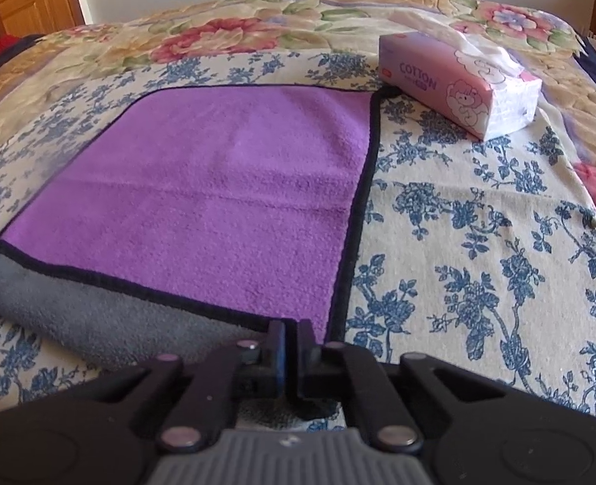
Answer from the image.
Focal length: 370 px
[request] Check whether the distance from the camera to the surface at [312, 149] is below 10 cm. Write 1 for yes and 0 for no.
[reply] 0
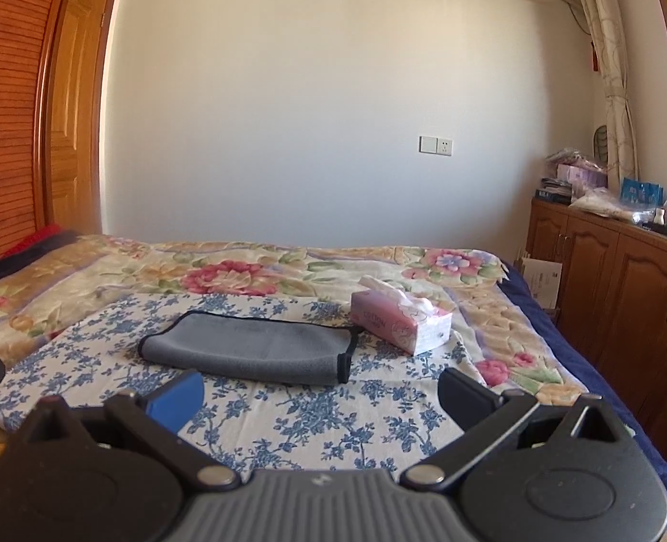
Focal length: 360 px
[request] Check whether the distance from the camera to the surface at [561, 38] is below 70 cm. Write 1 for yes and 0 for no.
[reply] 0
